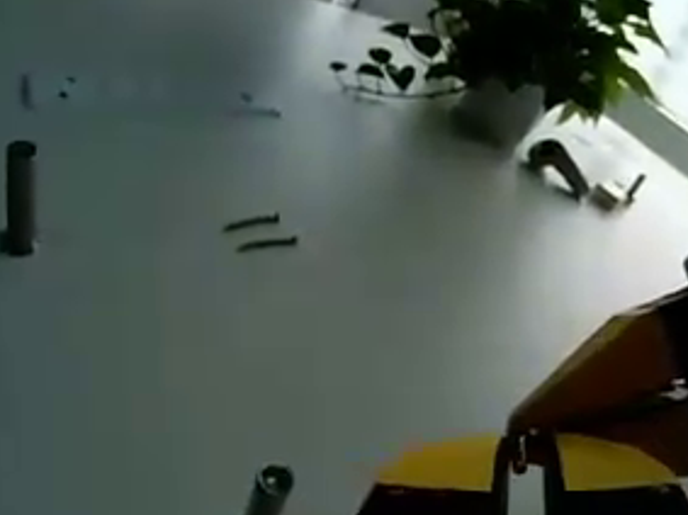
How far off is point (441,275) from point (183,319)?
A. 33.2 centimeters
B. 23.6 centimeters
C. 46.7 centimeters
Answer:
B. 23.6 centimeters
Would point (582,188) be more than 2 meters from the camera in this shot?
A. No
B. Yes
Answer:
A. No
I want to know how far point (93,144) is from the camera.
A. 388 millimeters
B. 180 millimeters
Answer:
A. 388 millimeters
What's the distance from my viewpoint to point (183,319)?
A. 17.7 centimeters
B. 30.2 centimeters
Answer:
B. 30.2 centimeters
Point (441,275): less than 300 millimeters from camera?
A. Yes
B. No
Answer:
B. No
